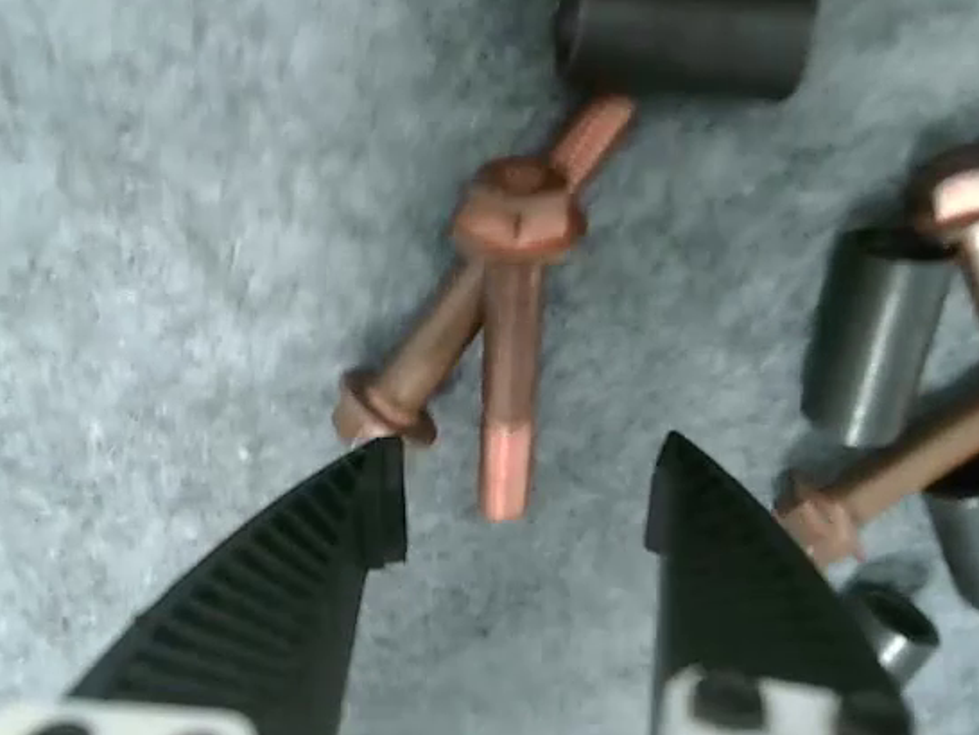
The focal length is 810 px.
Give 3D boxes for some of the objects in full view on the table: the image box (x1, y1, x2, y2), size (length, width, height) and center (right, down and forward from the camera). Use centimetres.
1. gray metal cylinder: [801, 228, 954, 448], [3.7, 1.5, 1.6], [6.5, -0.7, 14.7] cm

